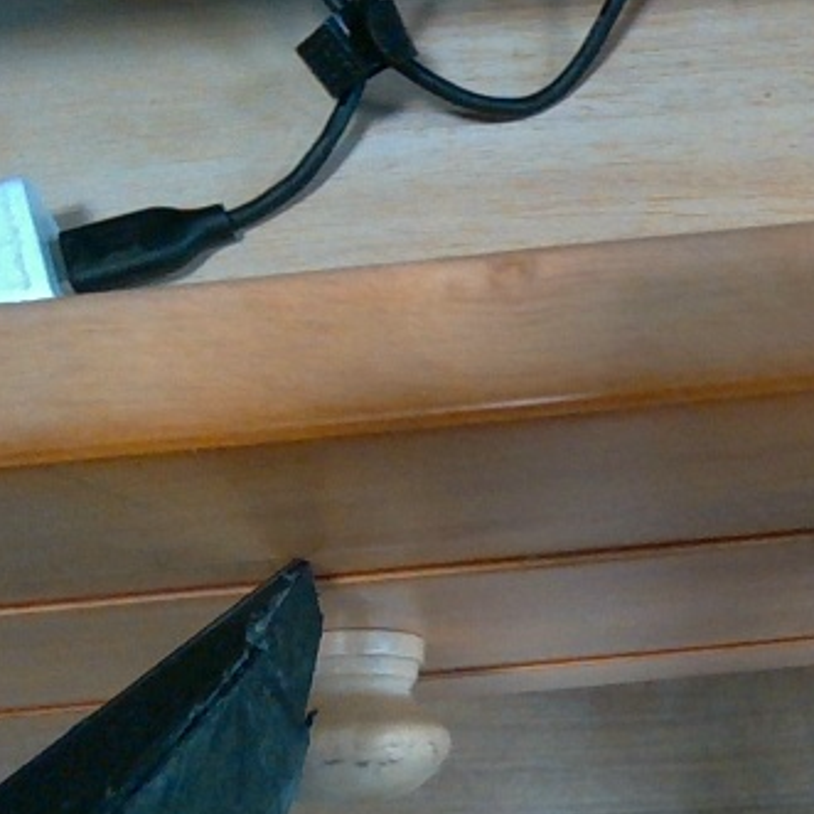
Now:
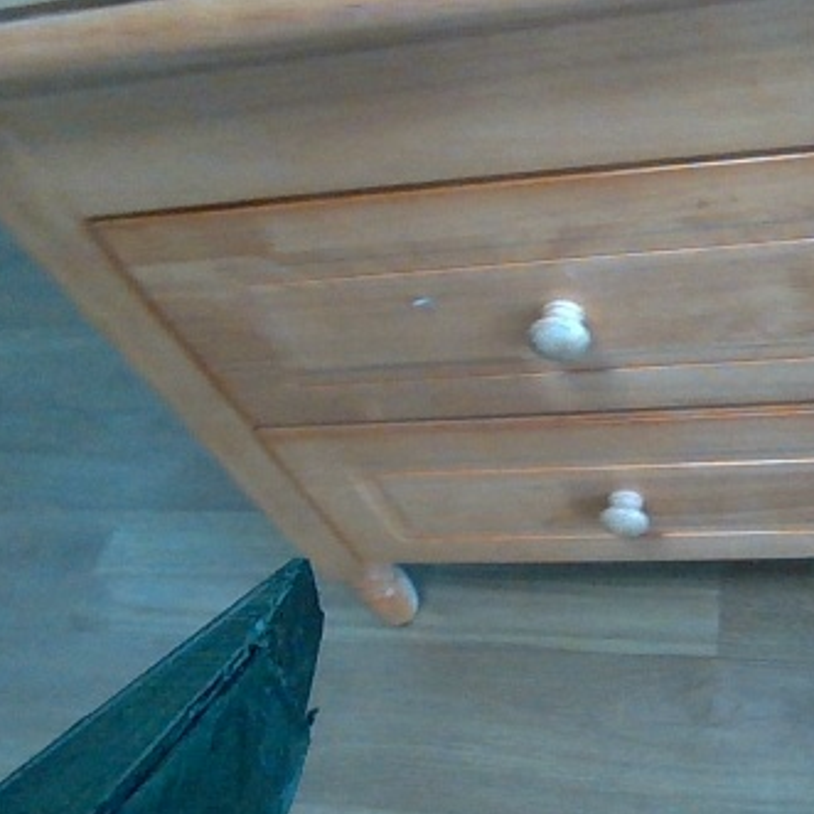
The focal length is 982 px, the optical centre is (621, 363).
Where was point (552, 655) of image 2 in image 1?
hidden
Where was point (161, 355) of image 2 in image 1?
out of view
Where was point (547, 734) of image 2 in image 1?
hidden
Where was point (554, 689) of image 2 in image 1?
hidden
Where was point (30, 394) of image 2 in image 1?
out of view
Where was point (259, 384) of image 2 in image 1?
out of view
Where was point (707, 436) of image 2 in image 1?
hidden
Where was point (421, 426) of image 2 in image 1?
hidden
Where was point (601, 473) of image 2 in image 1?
hidden
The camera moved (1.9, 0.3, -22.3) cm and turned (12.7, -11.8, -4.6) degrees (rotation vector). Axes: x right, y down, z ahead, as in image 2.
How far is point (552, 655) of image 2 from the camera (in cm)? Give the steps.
Match in image 1: hidden, so can't triangulate
Depth by eye ≈ 67.4 cm
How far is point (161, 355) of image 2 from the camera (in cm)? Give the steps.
Match in image 1: out of view, so can't triangulate
Depth by eye ≈ 46.4 cm
